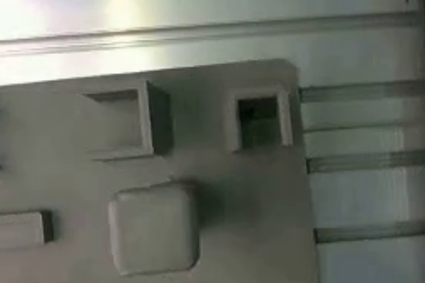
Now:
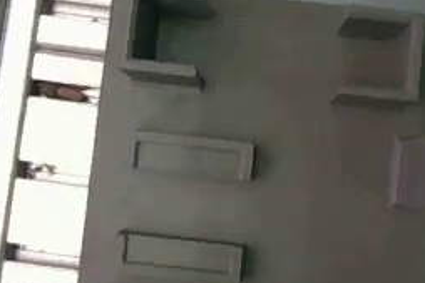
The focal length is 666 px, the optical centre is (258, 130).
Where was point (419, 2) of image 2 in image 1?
[168, 57]
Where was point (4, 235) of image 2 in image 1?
out of view
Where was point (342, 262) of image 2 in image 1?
out of view
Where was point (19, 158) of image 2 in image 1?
out of view
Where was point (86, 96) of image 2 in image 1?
out of view
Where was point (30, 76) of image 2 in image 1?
out of view
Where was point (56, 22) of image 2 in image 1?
out of view
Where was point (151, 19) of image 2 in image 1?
out of view
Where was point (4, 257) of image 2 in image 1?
out of view
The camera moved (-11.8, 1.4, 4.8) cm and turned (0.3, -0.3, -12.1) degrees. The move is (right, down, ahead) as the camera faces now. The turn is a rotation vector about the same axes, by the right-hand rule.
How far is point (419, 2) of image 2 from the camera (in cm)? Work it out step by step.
In image 1: (168, 57)
Lens distortion: small
Corrected for the turn = (168, 57) rotated by (-0.3, 0.3, 12.1) degrees = (188, 44)
Disparity in x = 188 - 419 = -231 px
Pixels from centre = 188 - 258 = -70 px
Depth = (focal length · move right - pixels from centre · move ahead) / disparity = (666 · (-11.8) - (-70) · 4.8) / (-231) = (-7858.8 - (-336)) / (-231) = -7522.8 / (-231) = 32.6 cm
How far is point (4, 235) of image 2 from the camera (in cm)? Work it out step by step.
In image 1: out of view, so can't triangulate
Depth by eye ≈ 31.8 cm
